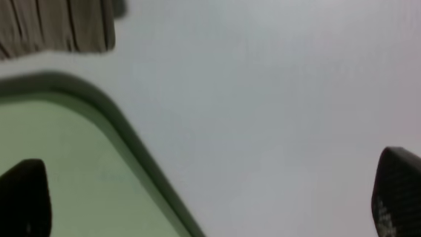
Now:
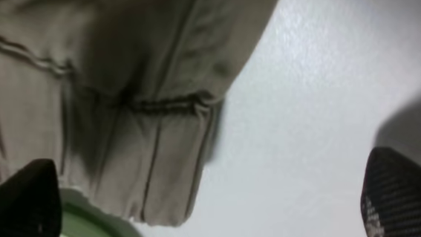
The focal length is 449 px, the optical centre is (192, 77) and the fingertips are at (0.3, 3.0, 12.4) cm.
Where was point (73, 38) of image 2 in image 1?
out of view
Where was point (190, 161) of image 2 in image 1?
out of view
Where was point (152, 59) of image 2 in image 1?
out of view
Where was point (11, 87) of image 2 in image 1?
out of view
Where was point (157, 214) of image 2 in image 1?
[85, 44]
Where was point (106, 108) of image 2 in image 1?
out of view
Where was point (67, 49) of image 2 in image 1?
out of view
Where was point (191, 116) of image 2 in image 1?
out of view
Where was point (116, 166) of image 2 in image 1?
[47, 11]
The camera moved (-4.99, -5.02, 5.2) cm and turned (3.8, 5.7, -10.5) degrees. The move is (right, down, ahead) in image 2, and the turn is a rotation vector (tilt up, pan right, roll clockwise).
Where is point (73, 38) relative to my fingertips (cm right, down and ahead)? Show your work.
Match in image 1: out of view, so can't triangulate
Estimated depth ≈ 11.3 cm
Right of the camera = (x − centre x) × depth ÷ focal length = (73 − 192) × 11.3 ÷ 449 = -3.0 cm
Down from the camera = (y − centre y) × depth ÷ focal length = (38 − 77) × 11.3 ÷ 449 = -1.0 cm
From the fingertips = (right, down, depth) − fingertips = (-3.0, -1.0, 11.3) − (0.3, 3.0, 12.4) = (-3.3, -4.0, -1.1) cm
Would the fingertips close on that exact spot? no
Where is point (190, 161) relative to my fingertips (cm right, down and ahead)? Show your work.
Match in image 1: out of view, so can't triangulate
Estimated depth ≈ 12.4 cm
Right of the camera = (x − centre x) × depth ÷ focal length = (190 − 192) × 12.4 ÷ 449 = -0.1 cm
Down from the camera = (y − centre y) × depth ÷ focal length = (161 − 77) × 12.4 ÷ 449 = 2.3 cm
From the fingertips = (right, down, depth) − fingertips = (-0.1, 2.3, 12.4) − (0.3, 3.0, 12.4) = (-0.4, -0.7, 0.0) cm
Would the fingertips close on that exact spot? yes
